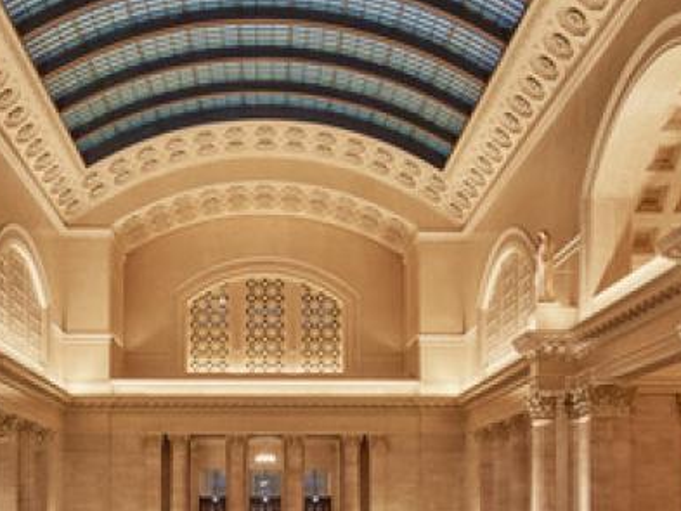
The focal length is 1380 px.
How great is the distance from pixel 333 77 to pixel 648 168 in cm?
1473

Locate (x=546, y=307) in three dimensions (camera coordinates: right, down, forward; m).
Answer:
(4.52, 1.15, 30.75)

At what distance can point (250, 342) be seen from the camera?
5020cm

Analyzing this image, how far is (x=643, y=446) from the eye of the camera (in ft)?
117

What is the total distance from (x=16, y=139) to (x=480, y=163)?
13.2m

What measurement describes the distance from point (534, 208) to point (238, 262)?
17.2 meters

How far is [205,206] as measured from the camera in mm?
48916

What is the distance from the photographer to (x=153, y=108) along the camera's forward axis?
4173cm

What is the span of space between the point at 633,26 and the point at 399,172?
20.7m

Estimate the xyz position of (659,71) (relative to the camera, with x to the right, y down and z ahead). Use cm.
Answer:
(553, -319, 2460)

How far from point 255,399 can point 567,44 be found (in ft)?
73.7

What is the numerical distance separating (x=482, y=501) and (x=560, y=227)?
591 inches

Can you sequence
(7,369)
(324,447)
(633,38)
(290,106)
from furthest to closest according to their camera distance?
(324,447) > (290,106) > (7,369) > (633,38)

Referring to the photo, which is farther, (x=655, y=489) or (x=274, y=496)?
(x=274, y=496)

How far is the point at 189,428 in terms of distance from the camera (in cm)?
4788

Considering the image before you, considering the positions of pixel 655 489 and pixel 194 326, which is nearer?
pixel 655 489

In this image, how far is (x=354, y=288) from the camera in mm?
50325

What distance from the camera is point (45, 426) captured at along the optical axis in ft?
139

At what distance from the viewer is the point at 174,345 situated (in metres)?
49.5

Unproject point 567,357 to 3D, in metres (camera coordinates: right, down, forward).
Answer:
(5.02, 2.28, 31.05)

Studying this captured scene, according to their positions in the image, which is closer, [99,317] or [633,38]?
[633,38]

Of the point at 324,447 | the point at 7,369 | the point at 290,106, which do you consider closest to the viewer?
the point at 7,369

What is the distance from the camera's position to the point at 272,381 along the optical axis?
49185 millimetres
